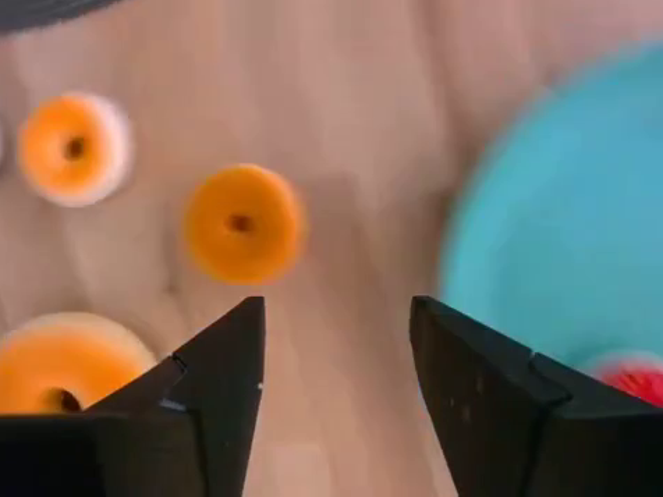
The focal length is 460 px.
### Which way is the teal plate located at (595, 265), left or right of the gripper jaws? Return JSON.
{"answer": "right"}

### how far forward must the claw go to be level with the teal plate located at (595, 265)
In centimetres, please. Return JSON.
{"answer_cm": 7.1}

